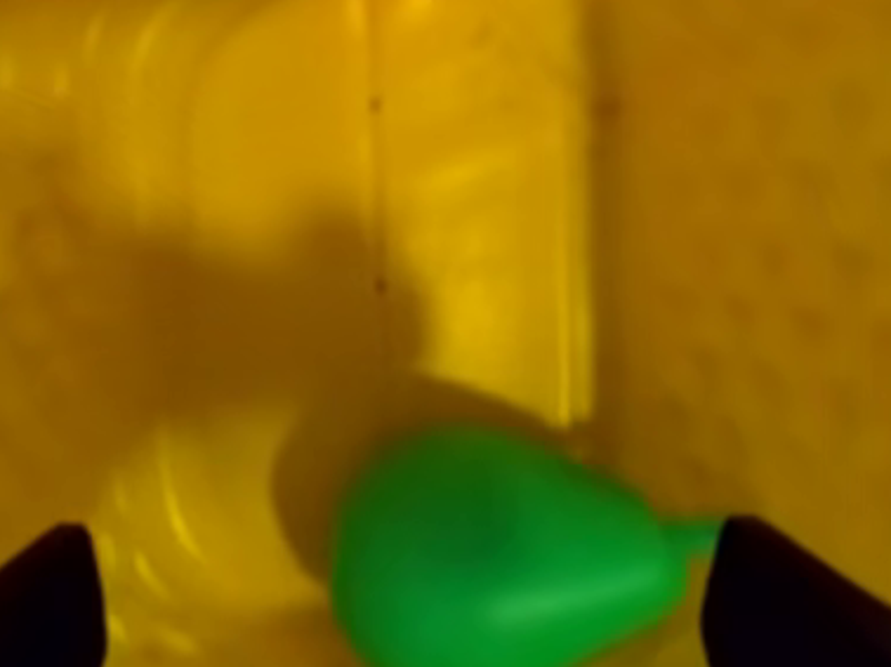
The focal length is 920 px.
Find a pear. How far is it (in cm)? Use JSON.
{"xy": [486, 562], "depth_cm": 19.1}
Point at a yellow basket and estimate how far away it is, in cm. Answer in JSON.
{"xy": [781, 291], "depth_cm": 18.6}
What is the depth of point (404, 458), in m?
0.212
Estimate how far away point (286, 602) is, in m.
0.248
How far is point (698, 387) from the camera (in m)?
0.215
